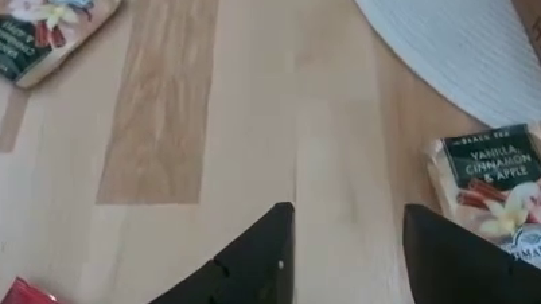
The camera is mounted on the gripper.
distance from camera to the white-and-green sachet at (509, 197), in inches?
about 7.2 inches
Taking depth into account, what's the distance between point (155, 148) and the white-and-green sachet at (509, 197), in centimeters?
about 16.3 centimeters
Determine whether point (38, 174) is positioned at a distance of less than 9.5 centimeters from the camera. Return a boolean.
false
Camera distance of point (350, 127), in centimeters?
about 21.4 centimeters
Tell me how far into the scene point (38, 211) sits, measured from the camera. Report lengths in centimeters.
about 20.1 centimeters
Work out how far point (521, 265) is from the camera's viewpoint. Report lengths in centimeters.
about 6.9 centimeters
